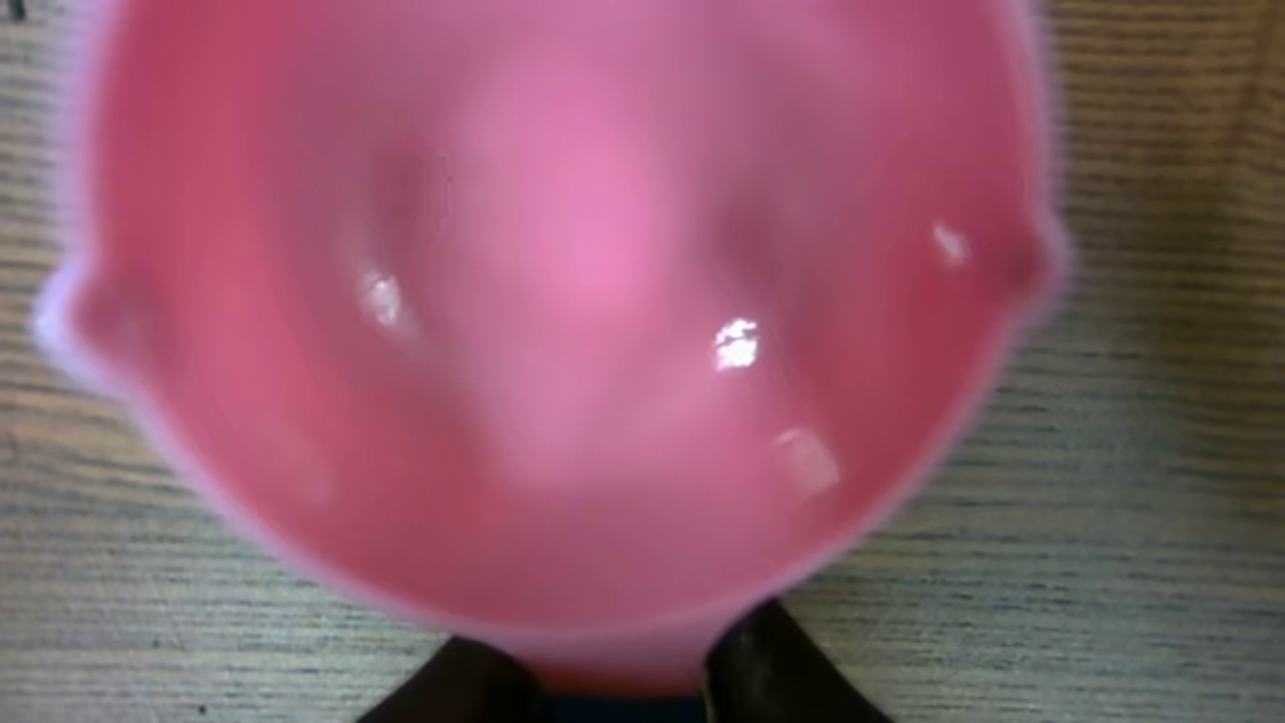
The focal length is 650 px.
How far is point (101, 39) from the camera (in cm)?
8.0
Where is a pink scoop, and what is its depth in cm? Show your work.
Position in the image: (551, 284)
Edge pixels: (49, 346), (1008, 346)
Apparent size = 1008 - 49 = 959 px
True size: about 13.3 cm
Depth = focal length * true size / apparent size = 650 * 13.3 / 959 = 9.0 cm
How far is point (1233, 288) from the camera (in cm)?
9.3
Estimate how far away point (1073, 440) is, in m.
0.097
